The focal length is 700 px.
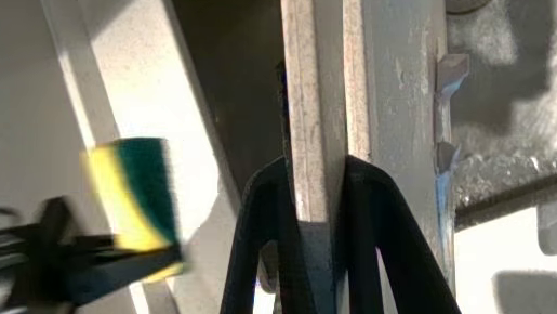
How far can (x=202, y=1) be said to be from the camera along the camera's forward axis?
89.4 cm

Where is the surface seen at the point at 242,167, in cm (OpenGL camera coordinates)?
(-4.6, -1.4, -84.2)

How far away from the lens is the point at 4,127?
871 millimetres

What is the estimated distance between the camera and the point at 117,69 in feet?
3.166

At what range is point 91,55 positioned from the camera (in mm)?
995

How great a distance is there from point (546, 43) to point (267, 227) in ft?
2.290

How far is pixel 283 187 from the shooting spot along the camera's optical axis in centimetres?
12.0

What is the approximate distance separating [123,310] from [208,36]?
371mm

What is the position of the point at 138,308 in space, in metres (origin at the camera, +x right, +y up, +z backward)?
(-0.190, -0.202, -0.911)

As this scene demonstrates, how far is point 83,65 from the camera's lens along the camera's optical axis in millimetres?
982

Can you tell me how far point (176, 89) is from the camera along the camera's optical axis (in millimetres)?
875

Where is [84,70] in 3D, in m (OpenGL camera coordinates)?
(-0.277, 0.120, -0.979)

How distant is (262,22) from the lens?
954 mm

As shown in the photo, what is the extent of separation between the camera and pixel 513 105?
0.773 m
